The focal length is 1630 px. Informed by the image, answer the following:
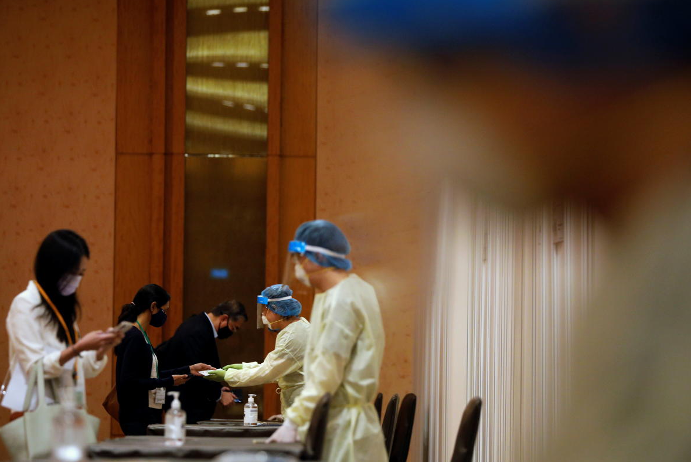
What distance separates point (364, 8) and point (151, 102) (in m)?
9.42

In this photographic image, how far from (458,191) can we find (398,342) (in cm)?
776

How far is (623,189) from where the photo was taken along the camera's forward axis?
180 cm

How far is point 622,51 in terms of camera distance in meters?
1.77

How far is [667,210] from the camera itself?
1826 millimetres

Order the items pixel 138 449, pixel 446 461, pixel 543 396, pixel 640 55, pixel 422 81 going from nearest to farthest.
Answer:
pixel 640 55 < pixel 422 81 < pixel 543 396 < pixel 138 449 < pixel 446 461

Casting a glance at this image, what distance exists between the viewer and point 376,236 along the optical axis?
10875 mm

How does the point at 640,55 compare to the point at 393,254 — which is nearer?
the point at 640,55

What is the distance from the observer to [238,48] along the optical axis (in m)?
12.1

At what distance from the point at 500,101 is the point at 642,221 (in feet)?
1.72

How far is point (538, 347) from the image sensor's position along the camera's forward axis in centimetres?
353

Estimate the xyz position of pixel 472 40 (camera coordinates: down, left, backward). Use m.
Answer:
(-0.28, -0.19, -2.43)

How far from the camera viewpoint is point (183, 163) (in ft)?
39.4

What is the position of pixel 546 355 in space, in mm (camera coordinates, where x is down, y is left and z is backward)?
(236, -383, -3107)

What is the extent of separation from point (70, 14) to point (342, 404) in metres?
7.91

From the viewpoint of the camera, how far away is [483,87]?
7.84ft

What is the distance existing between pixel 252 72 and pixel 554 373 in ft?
31.7

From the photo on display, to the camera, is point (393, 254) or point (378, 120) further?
point (393, 254)

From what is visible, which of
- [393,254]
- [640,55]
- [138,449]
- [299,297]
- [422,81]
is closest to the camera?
[640,55]

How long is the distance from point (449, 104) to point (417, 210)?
409cm

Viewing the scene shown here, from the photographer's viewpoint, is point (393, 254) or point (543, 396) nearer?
point (543, 396)

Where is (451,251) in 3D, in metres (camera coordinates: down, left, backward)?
(0.09, -0.47, -7.18)

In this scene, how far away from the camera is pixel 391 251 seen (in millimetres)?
9516
